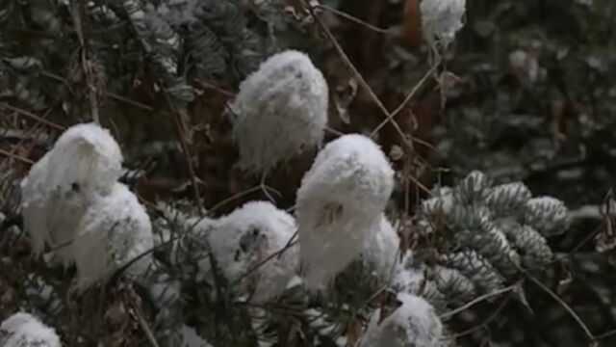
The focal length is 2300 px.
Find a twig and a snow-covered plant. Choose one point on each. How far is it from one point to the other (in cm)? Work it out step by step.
Twig: at (184, 148), depth: about 120.1 cm
Snow-covered plant: at (481, 237), depth: about 118.5 cm
Gap across the image: about 16.1 cm
Depth gap = 120.1 - 118.5 = 1.6 cm
Total distance = sqrt(gap across the image^2 + depth gap^2) = sqrt(16.1^2 + 1.6^2) = 16.2 cm
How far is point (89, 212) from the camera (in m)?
0.996
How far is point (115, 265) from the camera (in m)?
1.027
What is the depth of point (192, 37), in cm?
117.2
